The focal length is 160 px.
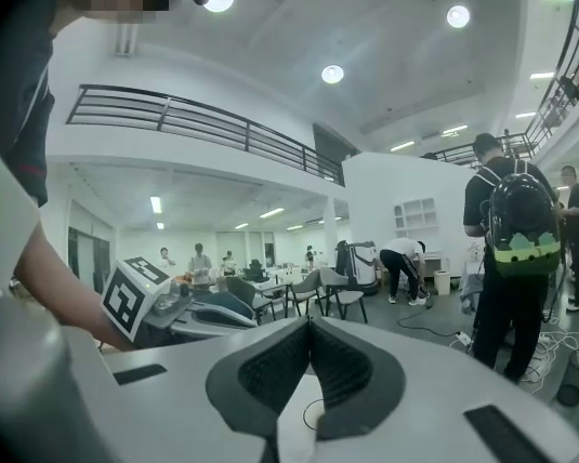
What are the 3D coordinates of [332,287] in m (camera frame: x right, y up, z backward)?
(0.586, -0.771, -2.123)

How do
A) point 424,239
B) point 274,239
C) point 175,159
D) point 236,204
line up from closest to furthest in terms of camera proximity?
point 175,159 < point 424,239 < point 236,204 < point 274,239

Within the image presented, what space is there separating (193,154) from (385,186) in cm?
504.9

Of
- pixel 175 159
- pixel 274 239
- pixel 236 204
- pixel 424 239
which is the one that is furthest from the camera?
pixel 274 239

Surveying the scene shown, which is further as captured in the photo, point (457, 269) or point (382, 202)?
point (382, 202)

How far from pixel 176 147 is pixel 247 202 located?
9.326 ft

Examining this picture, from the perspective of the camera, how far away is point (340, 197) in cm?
514.6

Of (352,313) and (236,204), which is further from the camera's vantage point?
(236,204)

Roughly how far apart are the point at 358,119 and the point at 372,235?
5736 millimetres

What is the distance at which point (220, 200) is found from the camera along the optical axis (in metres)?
4.822

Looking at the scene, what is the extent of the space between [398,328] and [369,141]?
9355 mm

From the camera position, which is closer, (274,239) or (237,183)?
(237,183)

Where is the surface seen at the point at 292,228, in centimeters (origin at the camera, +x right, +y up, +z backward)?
(17.0, 14.5, -876.7)

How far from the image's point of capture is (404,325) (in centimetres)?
188.8

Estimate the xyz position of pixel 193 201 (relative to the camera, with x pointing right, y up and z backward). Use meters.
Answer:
(-2.911, 0.891, -4.602)

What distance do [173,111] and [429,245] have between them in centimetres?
689.4

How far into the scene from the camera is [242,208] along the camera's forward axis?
221.66 inches

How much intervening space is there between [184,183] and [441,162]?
6841 mm

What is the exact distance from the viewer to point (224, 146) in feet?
9.846

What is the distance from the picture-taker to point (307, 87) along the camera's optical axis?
4.457 metres

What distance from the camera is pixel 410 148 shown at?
7.895 m

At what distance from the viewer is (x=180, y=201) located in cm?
449.1

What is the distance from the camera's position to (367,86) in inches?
183.80
